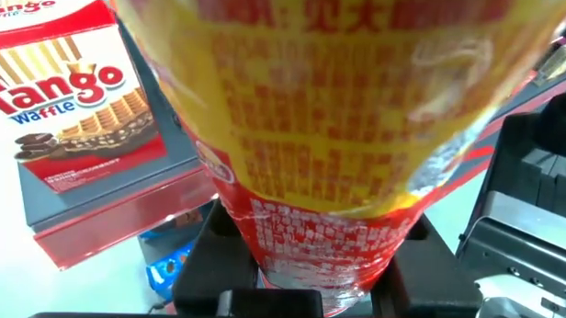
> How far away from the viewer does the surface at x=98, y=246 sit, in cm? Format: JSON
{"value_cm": 24.6}
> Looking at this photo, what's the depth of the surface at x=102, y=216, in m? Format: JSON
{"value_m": 0.231}
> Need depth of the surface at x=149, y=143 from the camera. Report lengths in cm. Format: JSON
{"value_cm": 24.3}
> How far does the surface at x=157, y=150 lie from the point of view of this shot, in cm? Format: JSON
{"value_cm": 25.0}
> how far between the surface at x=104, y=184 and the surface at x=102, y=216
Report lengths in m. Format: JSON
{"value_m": 0.025}
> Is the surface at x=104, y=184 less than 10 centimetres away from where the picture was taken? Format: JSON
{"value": false}
